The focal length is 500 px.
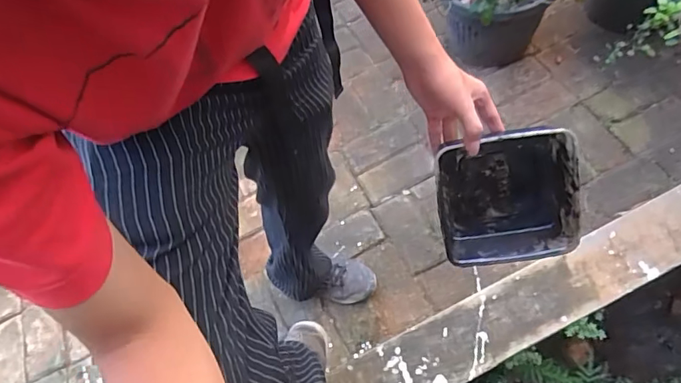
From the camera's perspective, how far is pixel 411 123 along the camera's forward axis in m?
1.413

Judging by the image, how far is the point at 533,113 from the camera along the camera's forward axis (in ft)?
4.495

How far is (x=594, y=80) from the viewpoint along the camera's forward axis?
1.410 metres

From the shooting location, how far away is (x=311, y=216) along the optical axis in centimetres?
85.2

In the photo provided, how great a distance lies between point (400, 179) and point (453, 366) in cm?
54.9

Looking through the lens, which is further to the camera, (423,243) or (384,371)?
(423,243)

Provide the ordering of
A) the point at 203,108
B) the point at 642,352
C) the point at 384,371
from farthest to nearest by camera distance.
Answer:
the point at 642,352 > the point at 384,371 > the point at 203,108

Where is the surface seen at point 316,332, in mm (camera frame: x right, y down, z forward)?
(-43, 253, 892)

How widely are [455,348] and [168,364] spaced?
701 millimetres

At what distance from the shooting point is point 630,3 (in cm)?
141.2

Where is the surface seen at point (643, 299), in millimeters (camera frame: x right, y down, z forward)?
(970, 346, 1598)

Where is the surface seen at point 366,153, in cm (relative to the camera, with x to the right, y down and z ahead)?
(7.1, -10.7, 139.3)

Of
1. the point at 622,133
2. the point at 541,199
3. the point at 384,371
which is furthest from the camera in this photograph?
the point at 622,133

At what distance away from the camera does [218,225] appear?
49.5 cm

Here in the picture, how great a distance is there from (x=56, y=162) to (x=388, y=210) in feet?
3.505

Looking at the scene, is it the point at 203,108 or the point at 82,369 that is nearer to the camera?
the point at 203,108

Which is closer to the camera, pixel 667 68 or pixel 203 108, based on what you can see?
pixel 203 108

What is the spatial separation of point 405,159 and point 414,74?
2.712ft

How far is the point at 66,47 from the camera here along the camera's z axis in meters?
0.222

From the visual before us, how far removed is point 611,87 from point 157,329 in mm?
1403

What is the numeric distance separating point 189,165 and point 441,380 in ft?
2.173

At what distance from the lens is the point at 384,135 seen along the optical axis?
1.408 meters

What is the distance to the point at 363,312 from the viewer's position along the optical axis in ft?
3.844
